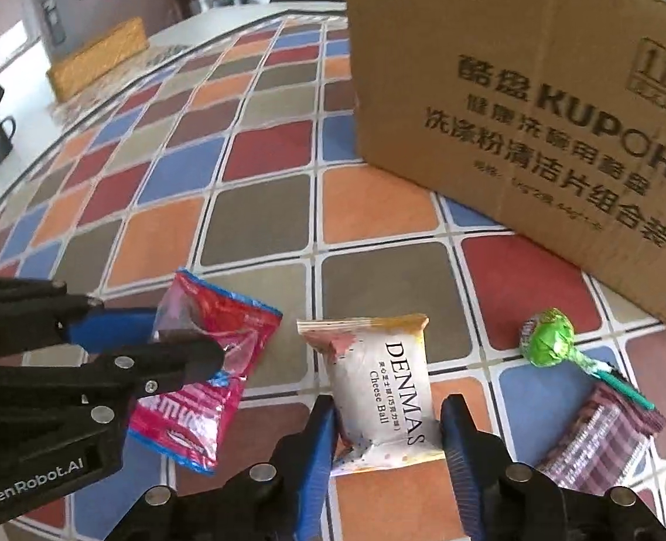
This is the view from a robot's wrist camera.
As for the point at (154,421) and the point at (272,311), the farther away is the point at (272,311).
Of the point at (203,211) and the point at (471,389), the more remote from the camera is the point at (203,211).
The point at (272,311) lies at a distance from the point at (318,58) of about 35 cm.
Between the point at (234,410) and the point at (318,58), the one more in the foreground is the point at (234,410).
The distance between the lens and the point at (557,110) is 12 cm.
